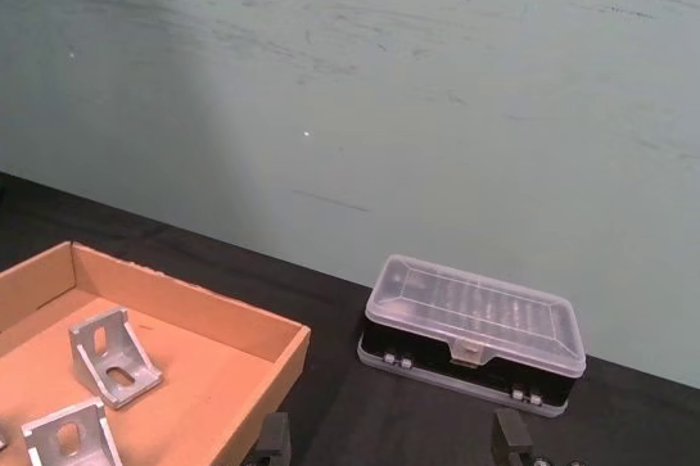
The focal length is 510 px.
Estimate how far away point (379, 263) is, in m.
0.774
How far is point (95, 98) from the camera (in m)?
0.812
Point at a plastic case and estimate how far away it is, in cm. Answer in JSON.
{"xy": [461, 331], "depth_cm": 35.5}
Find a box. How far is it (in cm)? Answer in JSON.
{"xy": [230, 357], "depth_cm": 35.7}
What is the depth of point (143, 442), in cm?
28.4
